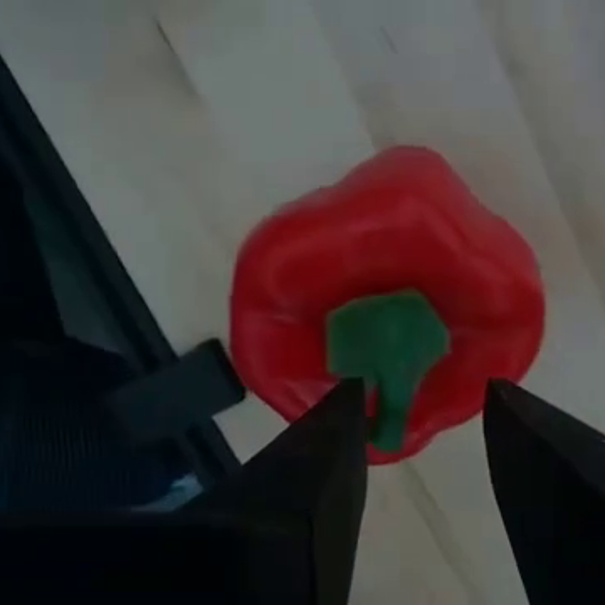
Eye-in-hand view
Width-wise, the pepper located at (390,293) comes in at 3in.
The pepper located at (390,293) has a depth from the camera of 5in.
